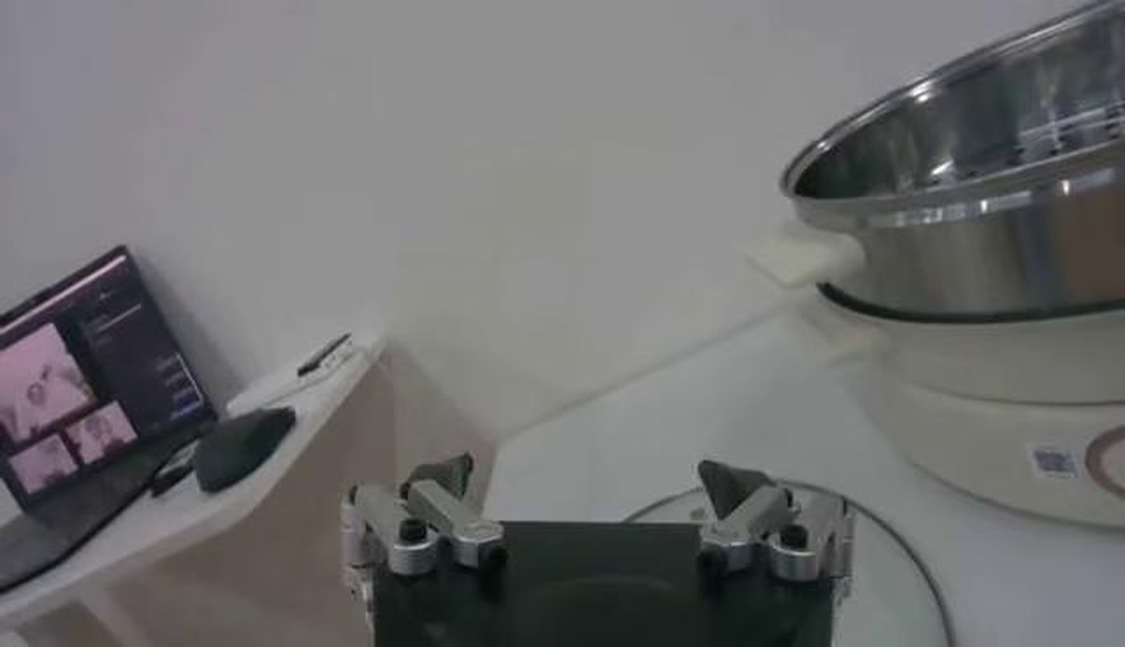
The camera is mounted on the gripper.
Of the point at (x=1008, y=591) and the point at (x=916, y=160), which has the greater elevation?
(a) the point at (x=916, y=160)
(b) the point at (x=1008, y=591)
(a)
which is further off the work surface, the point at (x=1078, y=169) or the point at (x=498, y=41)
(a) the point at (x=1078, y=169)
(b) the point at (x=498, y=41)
(b)
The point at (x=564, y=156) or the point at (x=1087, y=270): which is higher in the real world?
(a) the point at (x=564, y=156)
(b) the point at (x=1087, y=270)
(a)
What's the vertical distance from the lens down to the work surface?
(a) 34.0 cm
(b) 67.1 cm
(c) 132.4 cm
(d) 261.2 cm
(a)
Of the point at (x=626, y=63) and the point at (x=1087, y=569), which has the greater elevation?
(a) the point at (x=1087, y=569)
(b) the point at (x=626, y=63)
(b)
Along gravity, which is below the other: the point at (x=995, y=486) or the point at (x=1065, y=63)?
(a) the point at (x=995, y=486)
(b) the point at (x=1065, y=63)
(a)
